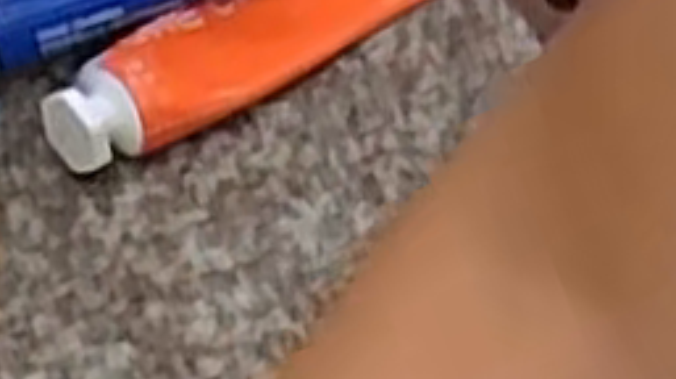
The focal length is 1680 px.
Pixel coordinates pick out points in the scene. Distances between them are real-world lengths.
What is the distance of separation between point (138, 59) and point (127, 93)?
1.5 cm

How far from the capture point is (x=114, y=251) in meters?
0.538

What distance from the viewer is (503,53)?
59.2 cm

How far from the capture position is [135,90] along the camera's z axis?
0.542 meters

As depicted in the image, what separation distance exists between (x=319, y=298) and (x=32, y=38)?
13.1cm

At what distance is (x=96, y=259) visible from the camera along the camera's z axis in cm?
53.7

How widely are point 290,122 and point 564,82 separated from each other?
0.788ft

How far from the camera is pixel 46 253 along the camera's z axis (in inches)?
21.21

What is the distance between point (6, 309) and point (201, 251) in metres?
0.063

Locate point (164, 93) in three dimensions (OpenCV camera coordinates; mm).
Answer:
(-56, -31, 545)

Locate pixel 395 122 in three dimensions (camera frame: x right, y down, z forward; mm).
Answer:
(20, -23, 574)

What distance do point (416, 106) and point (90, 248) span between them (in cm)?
12.3

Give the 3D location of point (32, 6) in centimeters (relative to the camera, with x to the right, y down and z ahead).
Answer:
(-10.1, -6.0, 55.5)

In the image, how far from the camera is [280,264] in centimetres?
54.1

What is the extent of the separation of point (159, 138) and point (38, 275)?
2.32 inches

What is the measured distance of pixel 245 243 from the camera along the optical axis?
54.3 cm

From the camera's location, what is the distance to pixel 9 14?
552 millimetres

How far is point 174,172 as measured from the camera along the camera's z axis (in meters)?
0.557
